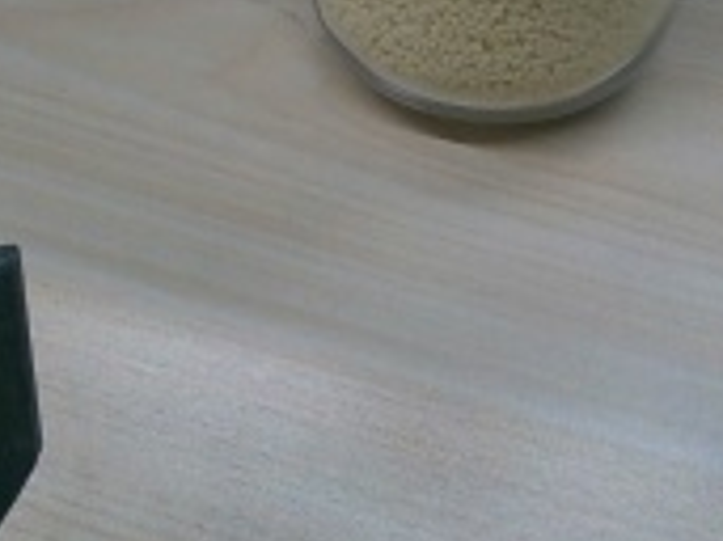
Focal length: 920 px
Q: The surface at (209,234) vs the surface at (716,428), which is nearer the lens?
A: The surface at (716,428).
Q: What distance separates the surface at (416,475) from the surface at (145,530)?
A: 5.1 centimeters.
Q: camera to the surface at (636,505) distance pls
A: 17.5 centimeters.
Q: Find the depth of the surface at (496,171).
A: 22.7 centimeters.
